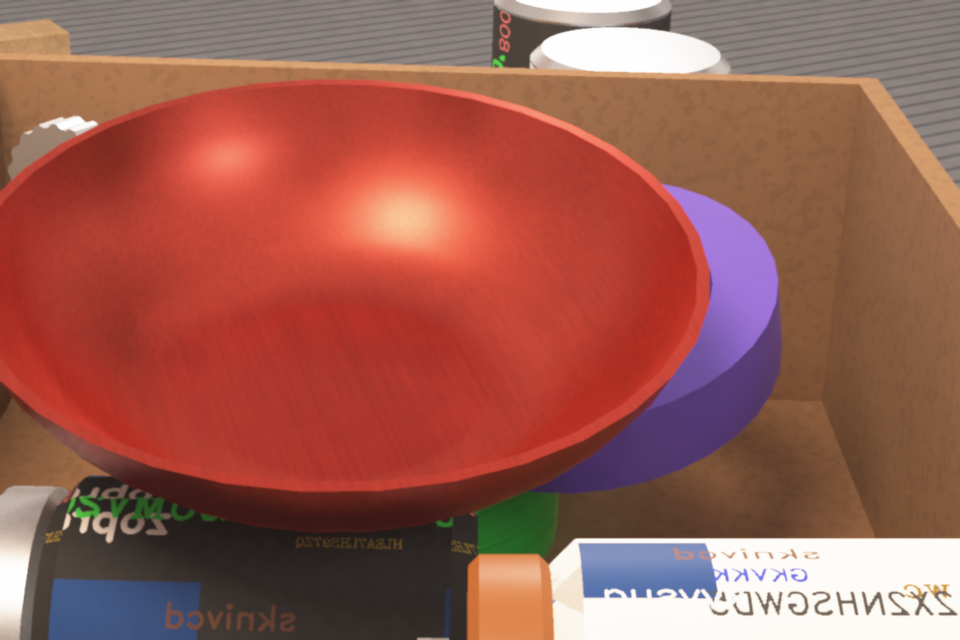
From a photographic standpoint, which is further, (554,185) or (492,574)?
(554,185)

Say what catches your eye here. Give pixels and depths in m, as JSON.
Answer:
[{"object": "bowl", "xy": [341, 300], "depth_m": 0.472}]

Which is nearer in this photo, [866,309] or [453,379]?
[453,379]

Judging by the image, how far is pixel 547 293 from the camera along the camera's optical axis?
1.519 feet

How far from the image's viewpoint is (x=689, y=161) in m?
0.601

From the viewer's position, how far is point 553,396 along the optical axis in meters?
0.435

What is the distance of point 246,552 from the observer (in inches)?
15.67

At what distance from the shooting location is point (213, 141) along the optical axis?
48.0 centimetres

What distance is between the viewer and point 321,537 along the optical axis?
40.1 cm

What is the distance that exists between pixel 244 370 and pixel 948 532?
189mm

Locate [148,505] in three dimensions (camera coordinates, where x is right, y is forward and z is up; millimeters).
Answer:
(-76, 408, -42)

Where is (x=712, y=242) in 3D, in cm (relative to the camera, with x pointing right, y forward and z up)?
(6.6, 50.7, 2.2)

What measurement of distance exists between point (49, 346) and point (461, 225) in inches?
4.66

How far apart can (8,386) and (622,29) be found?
0.372 meters

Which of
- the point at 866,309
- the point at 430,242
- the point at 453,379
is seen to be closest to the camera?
the point at 453,379

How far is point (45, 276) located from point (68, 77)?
6.69 inches

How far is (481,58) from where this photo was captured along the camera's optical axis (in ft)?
13.067

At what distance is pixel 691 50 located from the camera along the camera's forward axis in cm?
66.1
